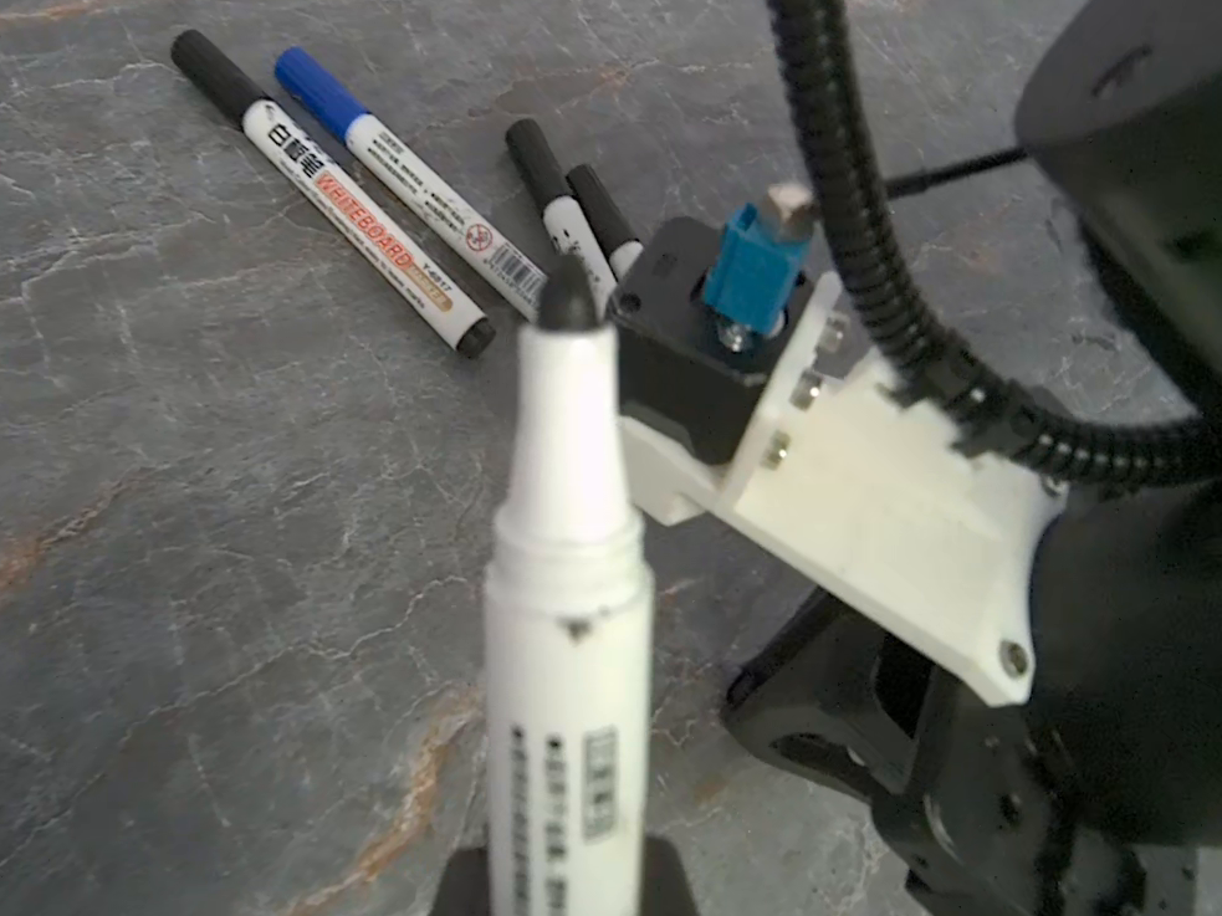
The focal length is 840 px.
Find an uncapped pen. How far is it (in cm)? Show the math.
Pixel: (566, 592)
Opposite edges: (486, 719), (649, 719)
Apparent span = 649 - 486 = 163 px
Real span ~ 1.3 cm
Depth = focal length * real span / apparent span = 840 * 1.3 / 163 = 6.7 cm
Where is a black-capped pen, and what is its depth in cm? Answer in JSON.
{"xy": [336, 200], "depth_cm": 26.5}
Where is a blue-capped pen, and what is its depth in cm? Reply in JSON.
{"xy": [410, 188], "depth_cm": 27.7}
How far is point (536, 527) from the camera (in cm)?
6.3
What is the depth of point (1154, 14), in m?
0.093
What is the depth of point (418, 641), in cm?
22.8
